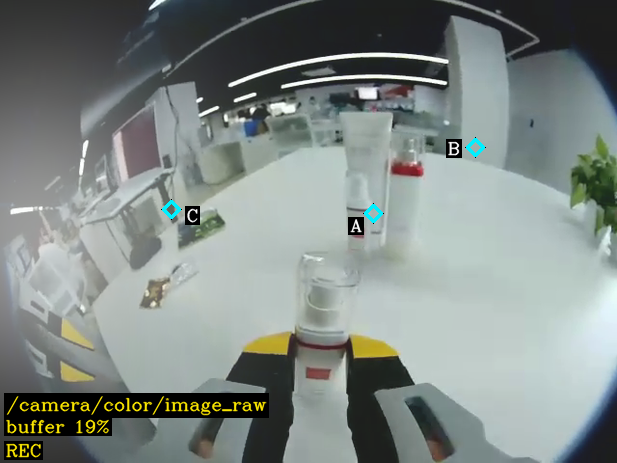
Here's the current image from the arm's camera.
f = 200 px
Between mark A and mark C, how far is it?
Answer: Roughly 819 mm.
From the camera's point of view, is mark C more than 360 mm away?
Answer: yes
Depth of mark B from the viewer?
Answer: That's 1819 mm.
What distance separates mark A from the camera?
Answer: It's roughly 235 mm from the lens.
